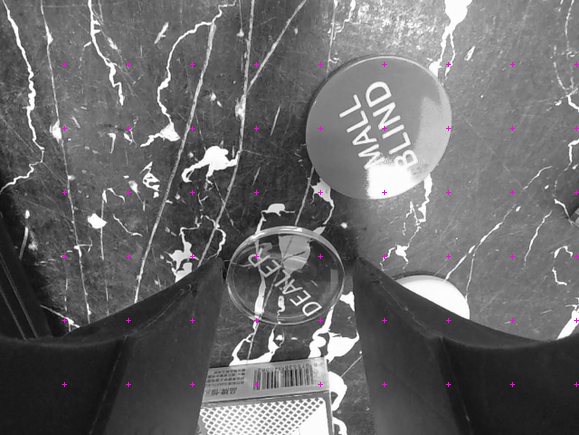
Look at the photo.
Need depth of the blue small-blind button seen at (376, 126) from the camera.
The distance between the lens and the blue small-blind button seen at (376, 126) is 12.0 centimetres.

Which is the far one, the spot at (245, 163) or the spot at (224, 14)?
As for the spot at (245, 163) and the spot at (224, 14), the farther away is the spot at (245, 163).

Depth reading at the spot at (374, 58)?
In camera coordinates, the spot at (374, 58) has a depth of 11.0 centimetres.

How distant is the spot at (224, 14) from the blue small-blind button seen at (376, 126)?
The distance separating the blue small-blind button seen at (376, 126) and the spot at (224, 14) is roughly 6.0 centimetres.

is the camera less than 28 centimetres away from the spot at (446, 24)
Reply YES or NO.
YES

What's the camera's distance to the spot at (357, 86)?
The spot at (357, 86) has a depth from the camera of 11.4 centimetres.

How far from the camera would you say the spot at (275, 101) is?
From the lens, the spot at (275, 101) is about 12.1 centimetres away.

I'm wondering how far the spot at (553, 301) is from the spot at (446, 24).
A straight line from the spot at (446, 24) to the spot at (553, 301) would be 13.8 centimetres long.

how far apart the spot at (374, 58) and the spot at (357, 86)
The actual distance between the spot at (374, 58) and the spot at (357, 86) is close to 1.0 centimetres.

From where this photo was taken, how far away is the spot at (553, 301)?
Relative to the camera, the spot at (553, 301) sits at a depth of 16.7 centimetres.

